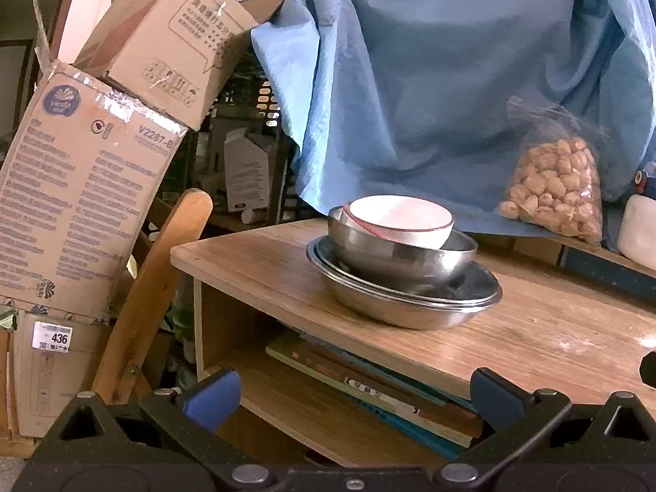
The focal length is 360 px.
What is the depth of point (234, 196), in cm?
61.1
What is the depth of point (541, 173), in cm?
45.1
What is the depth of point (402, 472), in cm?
5.8
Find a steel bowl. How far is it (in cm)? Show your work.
Location: (402, 267)
Edges: (333, 241), (464, 268)
Size in pixels = √((464 − 333)² + (268 − 241)²) = 134 px
Real size ≈ 10.3 cm
Depth = focal length × real size ÷ size in pixels = 360 × 10.3 ÷ 134 = 27.7 cm
